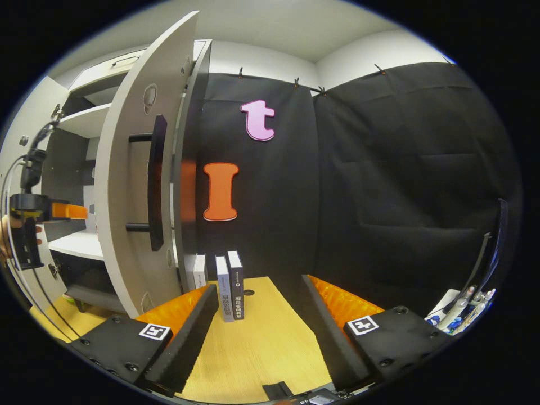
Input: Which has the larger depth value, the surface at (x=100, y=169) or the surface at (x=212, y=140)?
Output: the surface at (x=212, y=140)
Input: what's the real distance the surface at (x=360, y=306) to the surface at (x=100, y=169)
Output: roughly 23.1 cm
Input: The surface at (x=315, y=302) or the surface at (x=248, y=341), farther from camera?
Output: the surface at (x=248, y=341)
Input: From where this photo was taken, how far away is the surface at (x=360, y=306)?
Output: roughly 8.5 cm
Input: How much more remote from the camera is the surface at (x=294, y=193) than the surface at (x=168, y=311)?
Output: roughly 99.8 cm
